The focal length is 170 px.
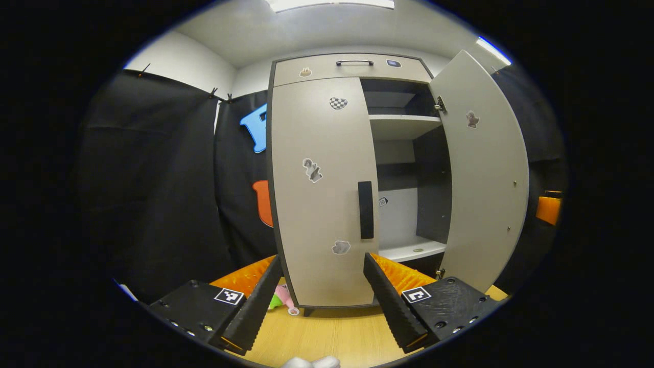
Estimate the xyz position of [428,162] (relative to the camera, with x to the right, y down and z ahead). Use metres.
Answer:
(0.370, -0.099, 0.491)

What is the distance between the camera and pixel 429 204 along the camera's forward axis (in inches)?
20.12

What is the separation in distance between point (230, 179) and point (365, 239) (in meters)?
0.862

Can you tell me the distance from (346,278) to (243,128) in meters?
1.032

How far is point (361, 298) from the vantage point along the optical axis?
0.388 meters

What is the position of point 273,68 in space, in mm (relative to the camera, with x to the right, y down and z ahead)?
(-164, -428, 369)

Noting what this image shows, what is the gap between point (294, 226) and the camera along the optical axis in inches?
15.15

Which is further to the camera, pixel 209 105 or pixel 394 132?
pixel 209 105

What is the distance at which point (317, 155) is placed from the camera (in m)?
0.369

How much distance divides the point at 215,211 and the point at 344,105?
3.016 feet

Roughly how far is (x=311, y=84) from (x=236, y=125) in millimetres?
749

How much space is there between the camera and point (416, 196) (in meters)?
0.621

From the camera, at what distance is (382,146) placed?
626 mm

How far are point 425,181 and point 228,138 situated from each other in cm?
110.4

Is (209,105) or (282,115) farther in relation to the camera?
(209,105)

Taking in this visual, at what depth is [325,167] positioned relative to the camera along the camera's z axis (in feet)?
1.213

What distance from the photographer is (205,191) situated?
75.8cm

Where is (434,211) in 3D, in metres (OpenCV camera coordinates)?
(0.384, 0.095, 0.474)

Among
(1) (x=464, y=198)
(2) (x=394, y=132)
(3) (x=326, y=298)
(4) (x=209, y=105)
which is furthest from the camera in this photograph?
(4) (x=209, y=105)

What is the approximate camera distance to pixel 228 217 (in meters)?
0.873

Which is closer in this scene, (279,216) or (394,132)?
(279,216)

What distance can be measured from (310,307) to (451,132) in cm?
74.3

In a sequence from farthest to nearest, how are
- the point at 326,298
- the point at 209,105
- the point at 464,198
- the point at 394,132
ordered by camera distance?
1. the point at 209,105
2. the point at 394,132
3. the point at 326,298
4. the point at 464,198
